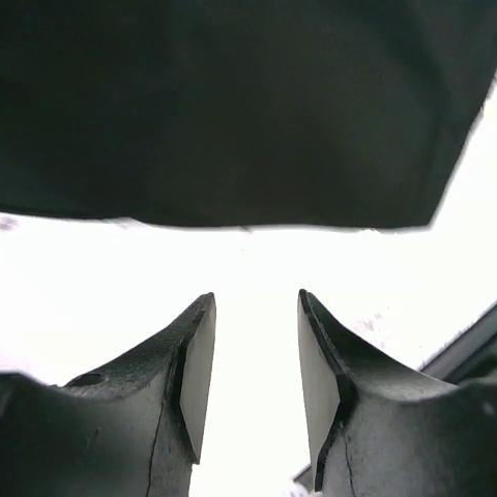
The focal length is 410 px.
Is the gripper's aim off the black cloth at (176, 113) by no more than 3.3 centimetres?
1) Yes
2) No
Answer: 2
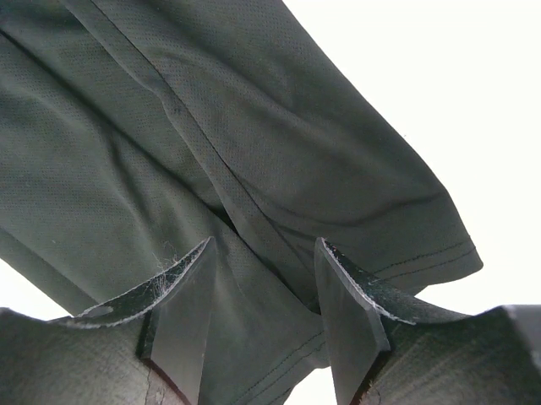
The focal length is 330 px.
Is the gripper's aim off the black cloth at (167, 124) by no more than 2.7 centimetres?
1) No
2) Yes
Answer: 1
